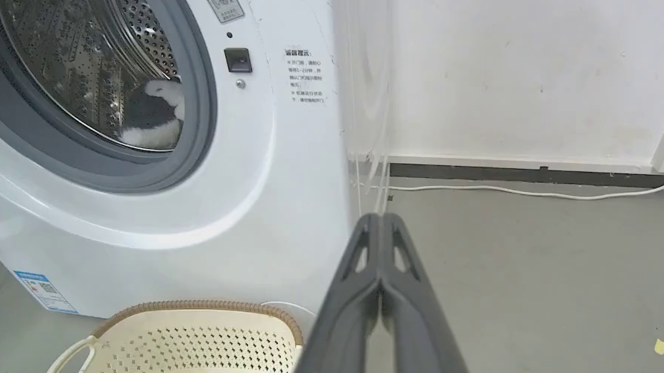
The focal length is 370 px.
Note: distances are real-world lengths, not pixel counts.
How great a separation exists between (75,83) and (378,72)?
468 millimetres

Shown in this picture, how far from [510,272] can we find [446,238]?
0.15m

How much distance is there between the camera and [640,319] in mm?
579

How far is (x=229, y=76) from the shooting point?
0.36 metres

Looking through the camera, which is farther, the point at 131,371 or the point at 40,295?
the point at 40,295

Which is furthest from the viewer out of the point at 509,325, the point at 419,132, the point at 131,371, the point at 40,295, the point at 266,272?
the point at 419,132

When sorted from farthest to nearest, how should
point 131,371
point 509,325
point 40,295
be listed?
1. point 40,295
2. point 509,325
3. point 131,371

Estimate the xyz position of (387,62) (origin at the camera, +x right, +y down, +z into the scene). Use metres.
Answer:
(0.117, -0.262, 0.764)

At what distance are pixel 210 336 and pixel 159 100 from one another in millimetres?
382

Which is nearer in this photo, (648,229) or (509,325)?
(509,325)

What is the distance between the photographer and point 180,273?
1.771 feet

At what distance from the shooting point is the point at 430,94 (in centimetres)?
84.2

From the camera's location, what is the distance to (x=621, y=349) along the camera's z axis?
1.773 feet

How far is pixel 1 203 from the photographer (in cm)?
54.0

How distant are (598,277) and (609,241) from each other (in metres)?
0.12

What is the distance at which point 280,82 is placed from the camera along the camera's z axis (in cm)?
33.3

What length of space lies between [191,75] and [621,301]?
78.6cm

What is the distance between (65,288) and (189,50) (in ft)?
1.73

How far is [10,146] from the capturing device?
1.634 ft

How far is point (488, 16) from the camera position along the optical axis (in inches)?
28.54

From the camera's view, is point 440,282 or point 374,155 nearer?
point 374,155

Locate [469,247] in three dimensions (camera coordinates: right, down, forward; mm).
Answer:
(298, 132, 765)

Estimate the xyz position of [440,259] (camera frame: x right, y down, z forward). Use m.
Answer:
(0.228, 0.153, 0.747)
